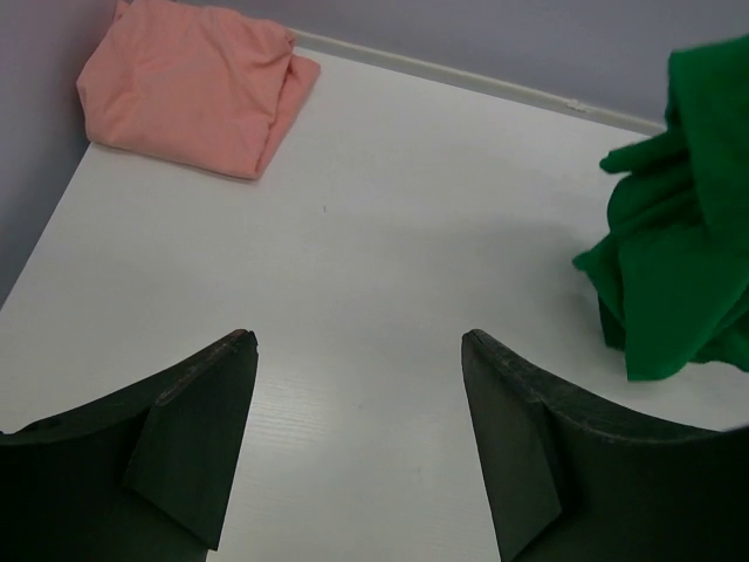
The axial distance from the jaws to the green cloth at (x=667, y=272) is 5.7 in.
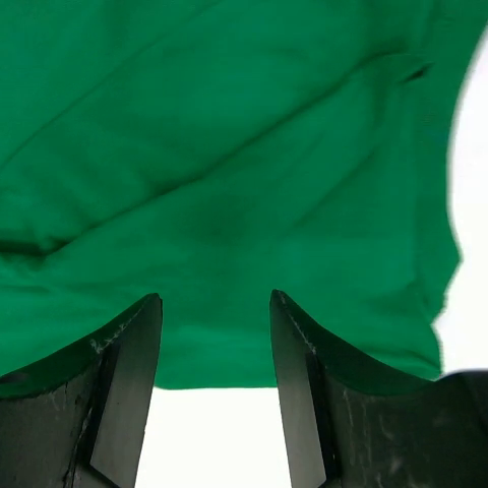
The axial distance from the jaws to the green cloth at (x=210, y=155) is 2.4 in.
